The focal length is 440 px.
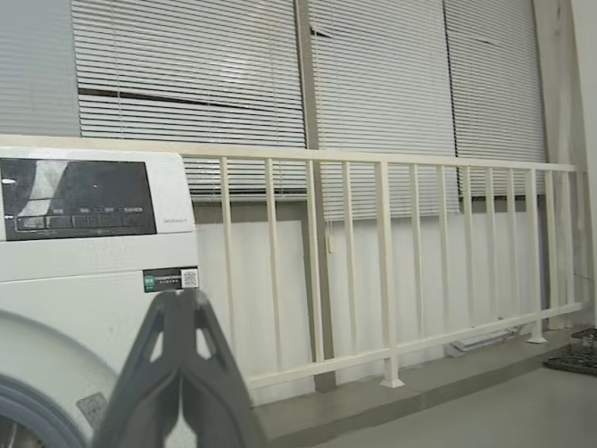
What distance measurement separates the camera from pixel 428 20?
6.920 feet

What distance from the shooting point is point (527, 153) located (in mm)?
2536

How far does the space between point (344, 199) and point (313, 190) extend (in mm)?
126

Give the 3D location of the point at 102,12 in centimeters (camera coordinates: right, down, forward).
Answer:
(-59.3, -65.5, 126.0)

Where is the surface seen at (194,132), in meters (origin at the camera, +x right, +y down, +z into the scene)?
(-0.339, -0.301, 1.432)

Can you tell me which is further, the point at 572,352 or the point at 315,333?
the point at 572,352

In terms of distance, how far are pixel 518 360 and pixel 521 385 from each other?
109 millimetres

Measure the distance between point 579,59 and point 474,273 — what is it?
4.342 ft

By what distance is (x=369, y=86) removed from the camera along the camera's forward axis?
1882 mm

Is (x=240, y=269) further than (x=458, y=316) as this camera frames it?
No

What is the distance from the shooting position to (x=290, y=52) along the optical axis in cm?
167.9

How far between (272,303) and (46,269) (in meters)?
1.228

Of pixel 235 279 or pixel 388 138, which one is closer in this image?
pixel 235 279

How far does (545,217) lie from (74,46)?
7.197ft

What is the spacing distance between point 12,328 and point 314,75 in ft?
5.103

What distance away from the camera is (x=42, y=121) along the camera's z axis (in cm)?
114.3

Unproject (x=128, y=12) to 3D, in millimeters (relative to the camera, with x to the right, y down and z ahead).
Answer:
(-527, -670, 1310)

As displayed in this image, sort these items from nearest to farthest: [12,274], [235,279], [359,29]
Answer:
1. [12,274]
2. [235,279]
3. [359,29]

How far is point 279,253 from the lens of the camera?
159.2cm

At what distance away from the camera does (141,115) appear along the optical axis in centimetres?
132.3

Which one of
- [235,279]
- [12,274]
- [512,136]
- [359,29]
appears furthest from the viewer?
[512,136]

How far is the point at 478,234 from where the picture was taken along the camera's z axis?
6.728 ft

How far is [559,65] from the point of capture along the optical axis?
8.508 feet
